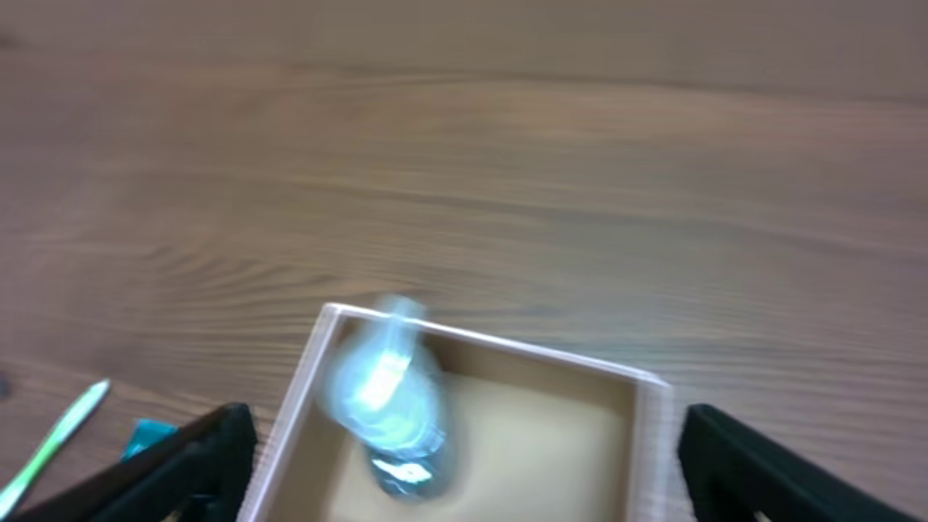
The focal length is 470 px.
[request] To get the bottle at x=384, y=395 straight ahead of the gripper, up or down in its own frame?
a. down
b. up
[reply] a. down
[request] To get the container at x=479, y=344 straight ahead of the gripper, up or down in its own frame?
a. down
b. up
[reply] a. down
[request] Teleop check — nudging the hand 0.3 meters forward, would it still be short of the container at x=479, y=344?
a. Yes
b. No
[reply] b. No
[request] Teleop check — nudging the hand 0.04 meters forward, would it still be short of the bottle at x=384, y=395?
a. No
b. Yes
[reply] b. Yes
